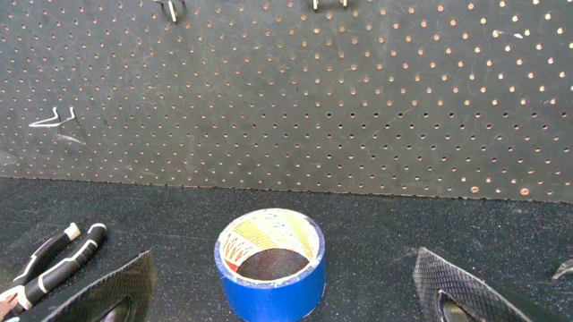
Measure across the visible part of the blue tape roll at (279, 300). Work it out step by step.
Physical size ≈ 8.3 cm
Opposite edges: (217, 266), (324, 263)
Size in the image = √((324 - 217)² + (266 - 263)²) = 107 px
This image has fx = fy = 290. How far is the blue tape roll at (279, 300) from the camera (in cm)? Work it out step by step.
Depth = focal length × physical size / size in the image = 290 × 8.3 / 107 = 22.5 cm
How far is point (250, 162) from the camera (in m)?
0.379
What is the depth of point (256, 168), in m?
0.381
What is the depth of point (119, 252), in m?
0.317
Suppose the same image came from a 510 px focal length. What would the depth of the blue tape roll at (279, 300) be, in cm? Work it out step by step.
Depth = focal length × physical size / size in the image = 510 × 8.3 / 107 = 39.6 cm
